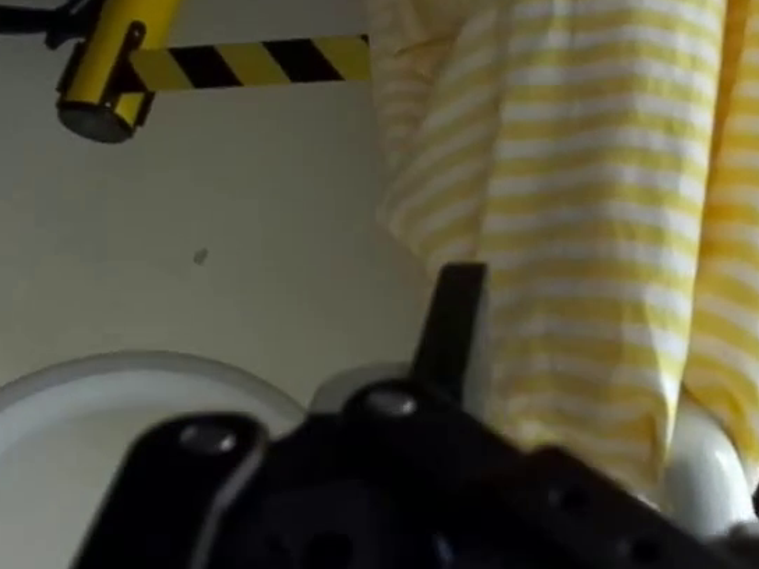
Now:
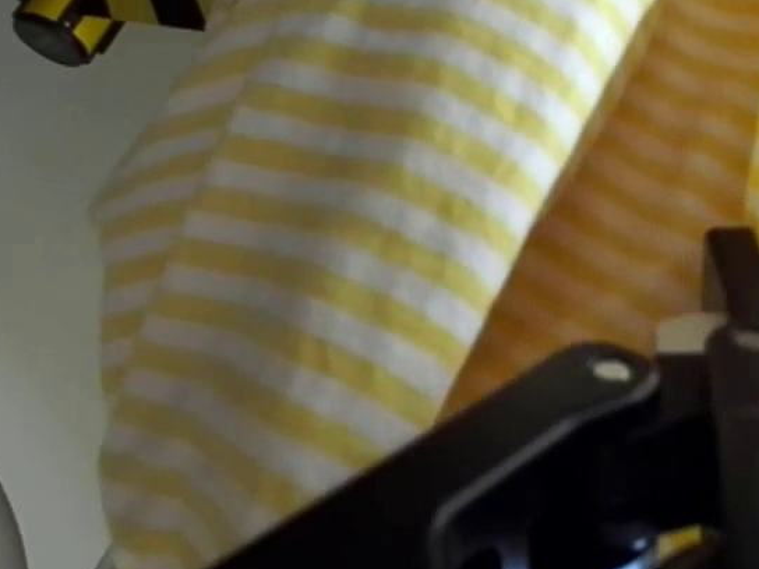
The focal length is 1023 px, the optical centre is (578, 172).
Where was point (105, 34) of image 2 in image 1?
[141, 106]
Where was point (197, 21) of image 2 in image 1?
[229, 78]
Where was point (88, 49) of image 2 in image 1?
[130, 124]
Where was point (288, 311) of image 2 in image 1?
[588, 225]
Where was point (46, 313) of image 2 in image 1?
hidden
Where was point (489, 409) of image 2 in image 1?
on the gripper
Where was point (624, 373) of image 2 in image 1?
on the gripper
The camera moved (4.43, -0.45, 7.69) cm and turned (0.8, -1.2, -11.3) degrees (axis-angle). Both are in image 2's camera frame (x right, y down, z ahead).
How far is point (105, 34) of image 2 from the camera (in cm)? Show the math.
In image 1: (141, 106)
Lens distortion: small
Without the rotation = (141, 106) rotated by (-0.8, 1.2, 11.3) degrees = (186, 39)
Parallax in x = 186 - 105 = 81 px
Pixels from centre = 186 - 578 = -392 px
Depth = (focal length × move right - pixels from centre × move ahead) / parallax = (1023 × 4.43 - (-392) × 7.69) / 81 = (4531.89 - (-3014.48)) / 81 = 7546.37 / 81 = 93.2 cm
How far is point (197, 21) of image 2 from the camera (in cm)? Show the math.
In image 1: (229, 78)
Lens distortion: small
Without the rotation = (229, 78) rotated by (-0.8, 1.2, 11.3) degrees = (277, 29)
Parallax in x = 277 - 197 = 80 px
Pixels from centre = 277 - 578 = -301 px
Depth = (focal length × move right - pixels from centre × move ahead) / parallax = (1023 × 4.43 - (-301) × 7.69) / 80 = (4531.89 - (-2314.69)) / 80 = 6846.58 / 80 = 85.6 cm
